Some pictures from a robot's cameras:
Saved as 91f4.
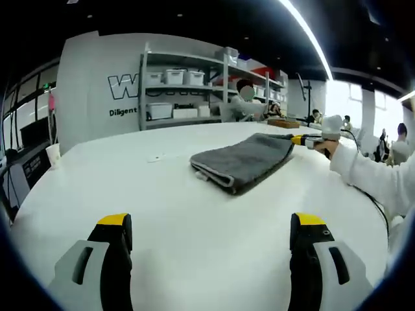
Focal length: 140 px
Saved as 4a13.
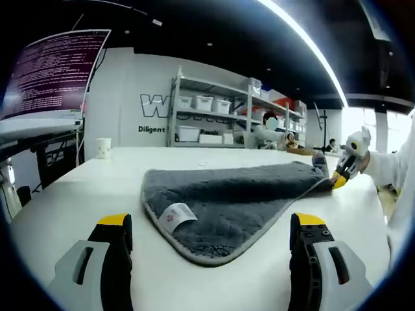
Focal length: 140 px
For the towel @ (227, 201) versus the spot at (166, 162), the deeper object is the spot at (166, 162).
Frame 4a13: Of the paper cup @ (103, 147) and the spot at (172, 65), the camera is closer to the paper cup @ (103, 147).
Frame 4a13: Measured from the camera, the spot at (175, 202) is 18.8 centimeters away.
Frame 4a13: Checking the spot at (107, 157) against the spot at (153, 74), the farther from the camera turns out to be the spot at (153, 74).
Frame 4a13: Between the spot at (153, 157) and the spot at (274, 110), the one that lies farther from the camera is the spot at (274, 110).
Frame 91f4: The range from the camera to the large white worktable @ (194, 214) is 18.7 centimeters.
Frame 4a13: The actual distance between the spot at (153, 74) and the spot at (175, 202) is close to 290.6 centimeters.
